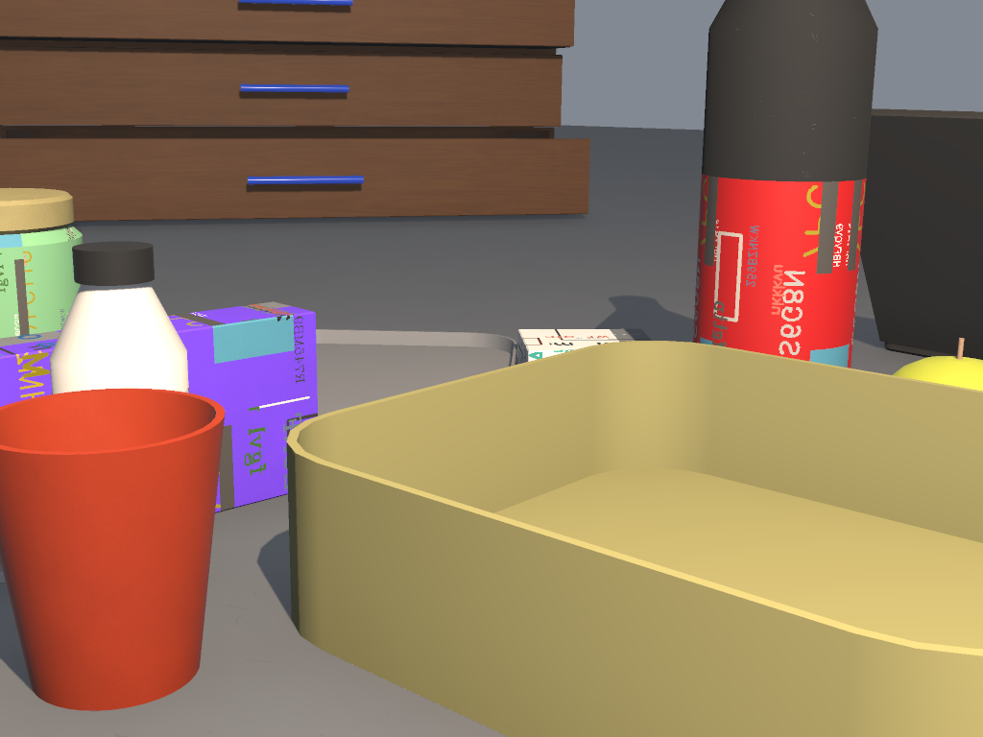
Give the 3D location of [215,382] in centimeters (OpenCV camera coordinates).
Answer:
(-13.0, 0.7, 57.5)

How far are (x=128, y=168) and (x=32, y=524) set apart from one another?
4.481 feet

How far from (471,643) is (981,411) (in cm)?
27.7

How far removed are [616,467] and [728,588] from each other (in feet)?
1.05

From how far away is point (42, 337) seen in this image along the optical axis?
21.29 inches

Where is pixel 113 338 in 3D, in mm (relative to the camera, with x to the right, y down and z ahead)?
(-142, -11, 461)

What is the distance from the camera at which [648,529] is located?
566 millimetres

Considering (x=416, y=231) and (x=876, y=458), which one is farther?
(x=416, y=231)

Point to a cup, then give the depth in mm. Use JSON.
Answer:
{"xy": [108, 539], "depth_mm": 384}

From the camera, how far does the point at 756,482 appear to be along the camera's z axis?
2.054 feet

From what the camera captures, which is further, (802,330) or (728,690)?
(802,330)

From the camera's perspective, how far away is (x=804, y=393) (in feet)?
1.97

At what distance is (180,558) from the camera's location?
40.3 centimetres

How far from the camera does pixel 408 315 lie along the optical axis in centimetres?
108.4

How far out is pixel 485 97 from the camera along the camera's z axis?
6.258ft

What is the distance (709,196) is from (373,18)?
4.043 ft

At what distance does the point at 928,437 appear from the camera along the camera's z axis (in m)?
0.56

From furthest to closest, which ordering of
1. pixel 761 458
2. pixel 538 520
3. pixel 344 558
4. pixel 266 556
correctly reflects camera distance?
1. pixel 761 458
2. pixel 538 520
3. pixel 266 556
4. pixel 344 558
